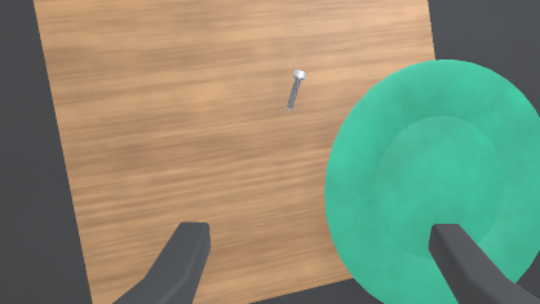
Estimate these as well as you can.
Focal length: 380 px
For a straight-on approach to the bolt, what lateral and vertical repositioning does the gripper need first?
Answer:
Left 0.004m and up 0.007m.
Is the fingertip distance to the plate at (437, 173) shorter than 0.6m?
Answer:
Yes.
In which lateral direction, left or right, does the surface at (441, 91) sit relative to the gripper?
Answer:
Right.
In this wrist-cam shot, is the surface at (352, 132) on the left or the right side of the fingers?
Answer:
Right.
How far does the arm still need to advance before the fingertips are even with the bolt?
Answer:
0.232m.
Side offset from my fingertips to the surface at (295, 132)?
Answer:
Left 0.007m.
